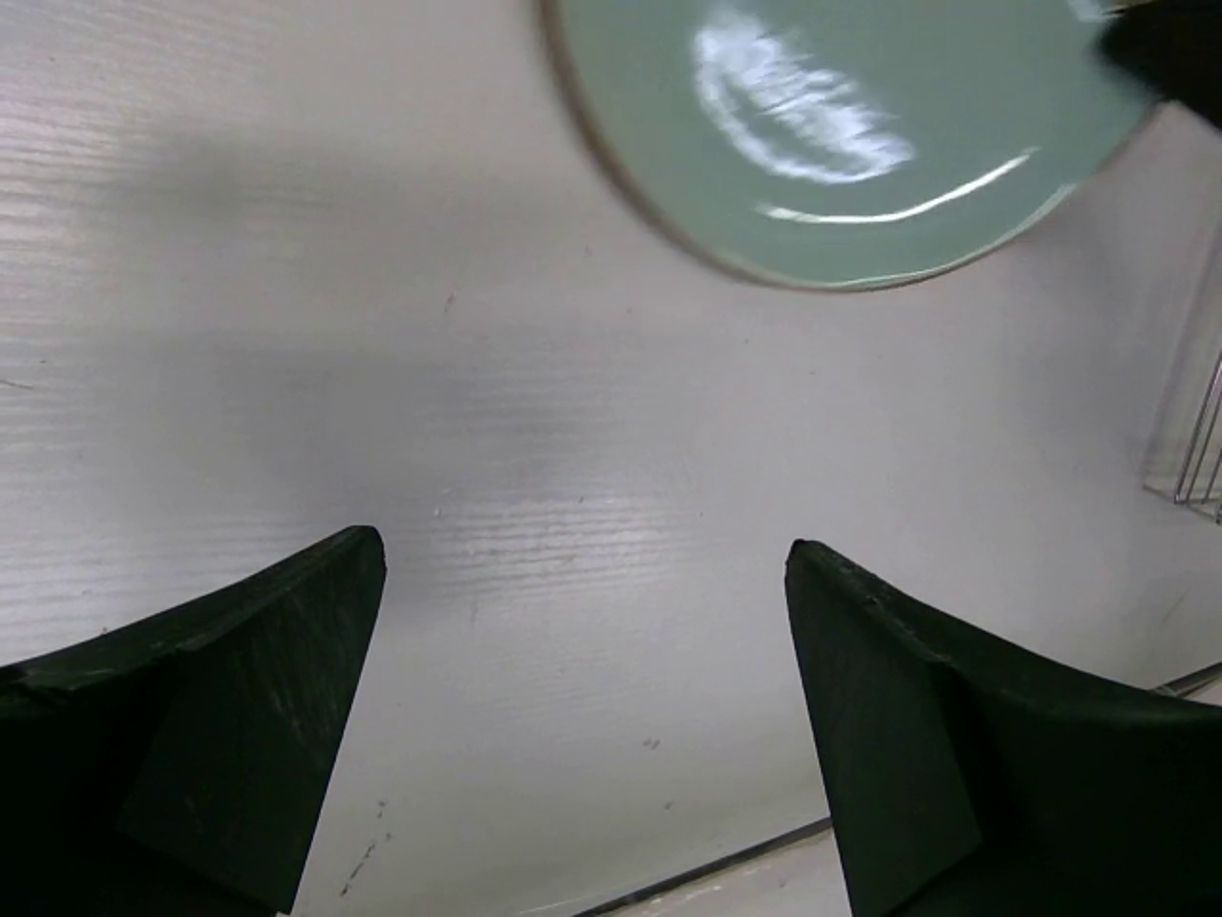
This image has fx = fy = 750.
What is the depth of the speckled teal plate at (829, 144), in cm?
26.0
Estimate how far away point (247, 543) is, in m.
0.222
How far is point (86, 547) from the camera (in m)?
0.202
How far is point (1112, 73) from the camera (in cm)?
24.1
